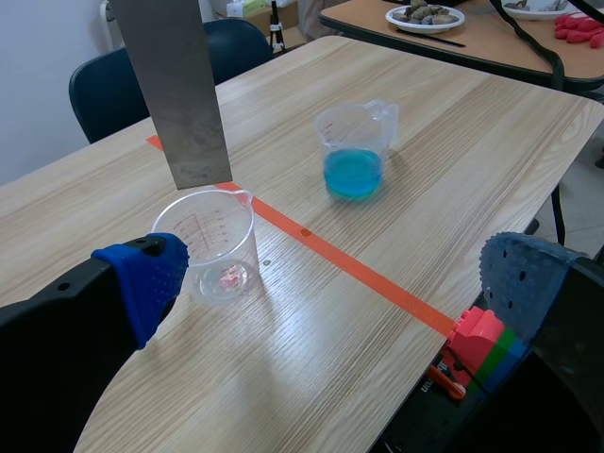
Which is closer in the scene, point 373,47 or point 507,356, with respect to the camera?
point 507,356

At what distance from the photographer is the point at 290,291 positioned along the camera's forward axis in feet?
1.25

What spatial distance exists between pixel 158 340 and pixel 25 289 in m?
0.18

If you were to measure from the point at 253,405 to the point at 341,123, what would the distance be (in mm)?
341

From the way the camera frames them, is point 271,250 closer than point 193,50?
No

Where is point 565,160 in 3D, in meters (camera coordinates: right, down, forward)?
(0.354, -0.099, 0.498)

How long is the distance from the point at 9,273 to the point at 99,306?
0.45 metres

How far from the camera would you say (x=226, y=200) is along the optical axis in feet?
1.18

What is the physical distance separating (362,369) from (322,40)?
2.614ft

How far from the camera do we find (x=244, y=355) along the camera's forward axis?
335 mm

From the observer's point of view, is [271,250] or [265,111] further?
[265,111]

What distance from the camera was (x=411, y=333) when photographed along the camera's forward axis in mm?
339

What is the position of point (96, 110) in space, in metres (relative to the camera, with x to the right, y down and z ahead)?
(-0.369, -0.218, 0.651)

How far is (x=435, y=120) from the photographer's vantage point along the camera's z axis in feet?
1.93

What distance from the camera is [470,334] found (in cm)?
29.9

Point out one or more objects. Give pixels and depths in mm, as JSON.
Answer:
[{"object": "dark blue chair", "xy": [103, 93], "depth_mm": 657}]

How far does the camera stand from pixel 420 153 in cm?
52.9

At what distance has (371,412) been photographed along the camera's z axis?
29.4cm
